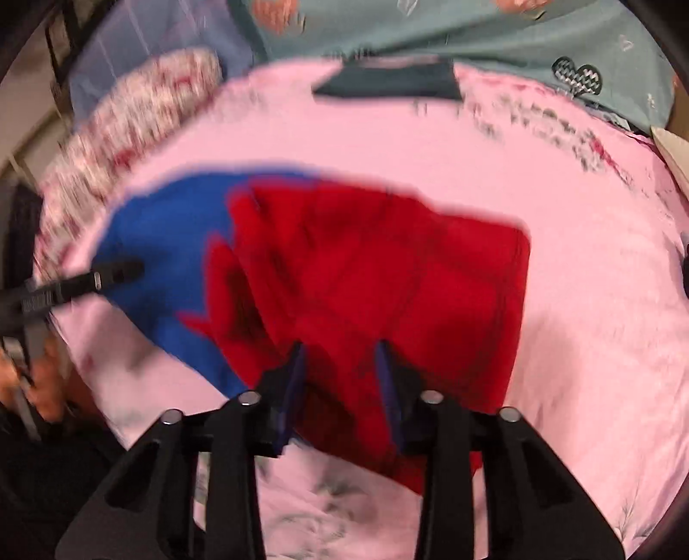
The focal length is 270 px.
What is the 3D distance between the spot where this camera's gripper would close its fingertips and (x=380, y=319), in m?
0.028

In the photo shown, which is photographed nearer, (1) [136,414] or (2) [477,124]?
(1) [136,414]

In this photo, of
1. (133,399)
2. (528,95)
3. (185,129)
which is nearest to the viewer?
(133,399)

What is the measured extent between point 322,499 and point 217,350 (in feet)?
0.361

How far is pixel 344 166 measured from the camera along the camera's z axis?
269mm

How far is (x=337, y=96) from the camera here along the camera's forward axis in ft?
1.192

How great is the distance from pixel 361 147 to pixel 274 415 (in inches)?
11.58

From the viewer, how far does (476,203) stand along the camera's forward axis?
0.691 ft

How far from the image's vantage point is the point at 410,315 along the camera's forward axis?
0.139m

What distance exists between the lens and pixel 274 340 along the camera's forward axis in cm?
14.2

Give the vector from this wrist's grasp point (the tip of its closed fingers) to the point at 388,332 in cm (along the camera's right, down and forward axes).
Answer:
(2.4, -0.9, 0.7)

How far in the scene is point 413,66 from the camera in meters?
0.354

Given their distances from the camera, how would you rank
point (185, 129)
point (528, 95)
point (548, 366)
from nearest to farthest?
point (548, 366)
point (528, 95)
point (185, 129)

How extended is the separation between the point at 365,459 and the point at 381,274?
0.342ft

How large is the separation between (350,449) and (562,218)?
26.7 cm

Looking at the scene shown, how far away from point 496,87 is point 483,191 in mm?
347

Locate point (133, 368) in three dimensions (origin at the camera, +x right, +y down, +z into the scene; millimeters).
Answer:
(-176, 74, 164)

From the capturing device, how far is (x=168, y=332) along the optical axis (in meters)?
0.166

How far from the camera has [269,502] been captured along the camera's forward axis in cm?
10.4

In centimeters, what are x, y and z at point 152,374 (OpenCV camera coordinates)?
(-14.8, 7.3, 16.0)

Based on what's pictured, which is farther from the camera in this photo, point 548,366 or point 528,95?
point 528,95

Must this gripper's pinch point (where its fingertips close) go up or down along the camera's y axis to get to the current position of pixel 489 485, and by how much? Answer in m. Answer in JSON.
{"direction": "down", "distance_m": 0.023}

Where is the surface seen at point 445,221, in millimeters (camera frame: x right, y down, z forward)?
(71, -41, 169)

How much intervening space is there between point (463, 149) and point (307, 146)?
0.634 feet

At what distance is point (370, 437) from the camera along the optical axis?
114 millimetres

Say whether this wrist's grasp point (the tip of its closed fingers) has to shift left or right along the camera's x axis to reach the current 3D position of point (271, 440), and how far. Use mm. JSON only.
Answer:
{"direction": "left", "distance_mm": 21}

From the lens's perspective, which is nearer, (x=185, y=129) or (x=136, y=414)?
(x=136, y=414)
